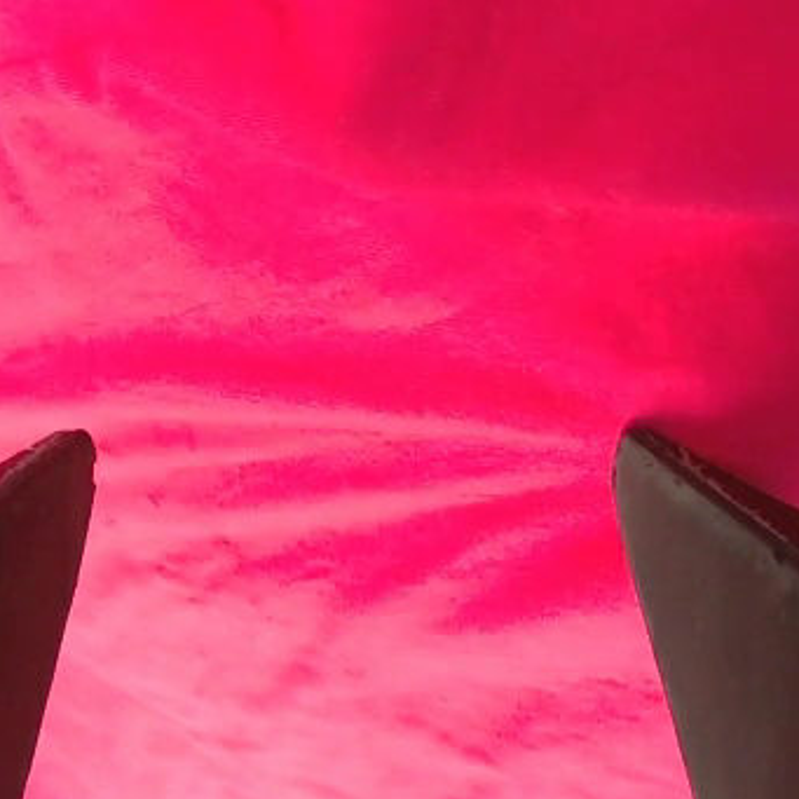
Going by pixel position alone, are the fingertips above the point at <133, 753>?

yes

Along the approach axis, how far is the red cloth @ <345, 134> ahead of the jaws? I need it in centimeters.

3.4 cm

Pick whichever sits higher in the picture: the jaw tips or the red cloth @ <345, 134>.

the red cloth @ <345, 134>

